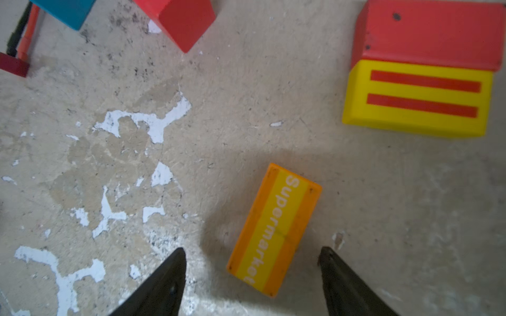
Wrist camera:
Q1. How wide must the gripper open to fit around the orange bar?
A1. 2.9cm

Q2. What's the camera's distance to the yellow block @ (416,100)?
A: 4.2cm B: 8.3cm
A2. B: 8.3cm

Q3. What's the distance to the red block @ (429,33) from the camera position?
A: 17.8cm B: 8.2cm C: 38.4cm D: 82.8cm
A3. B: 8.2cm

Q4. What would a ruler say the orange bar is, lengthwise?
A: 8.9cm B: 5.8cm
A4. B: 5.8cm

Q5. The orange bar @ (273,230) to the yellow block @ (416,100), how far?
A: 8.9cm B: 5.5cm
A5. A: 8.9cm

